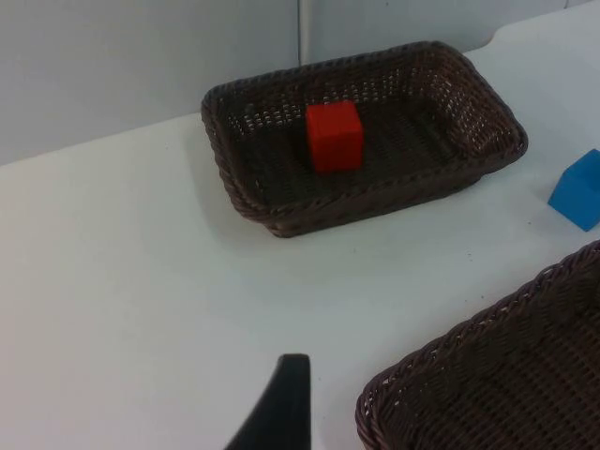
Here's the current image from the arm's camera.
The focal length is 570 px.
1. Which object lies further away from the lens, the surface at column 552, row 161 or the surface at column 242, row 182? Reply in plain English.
In terms of distance to the camera, between the surface at column 552, row 161 and the surface at column 242, row 182 the larger belongs to the surface at column 552, row 161.
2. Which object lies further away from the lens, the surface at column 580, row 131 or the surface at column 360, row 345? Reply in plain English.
In terms of distance to the camera, between the surface at column 580, row 131 and the surface at column 360, row 345 the larger belongs to the surface at column 580, row 131.
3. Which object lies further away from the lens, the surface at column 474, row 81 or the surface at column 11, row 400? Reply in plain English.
In terms of distance to the camera, between the surface at column 474, row 81 and the surface at column 11, row 400 the larger belongs to the surface at column 474, row 81.
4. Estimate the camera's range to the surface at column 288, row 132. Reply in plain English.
The distance between the camera and the surface at column 288, row 132 comes out to 64.0 cm.
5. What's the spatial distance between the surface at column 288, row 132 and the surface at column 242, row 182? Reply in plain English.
In the real scene, the surface at column 288, row 132 and the surface at column 242, row 182 are separated by 14.2 cm, point to point.
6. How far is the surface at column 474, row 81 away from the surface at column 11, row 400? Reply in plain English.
The direct distance between the surface at column 474, row 81 and the surface at column 11, row 400 works out to 53.2 cm.
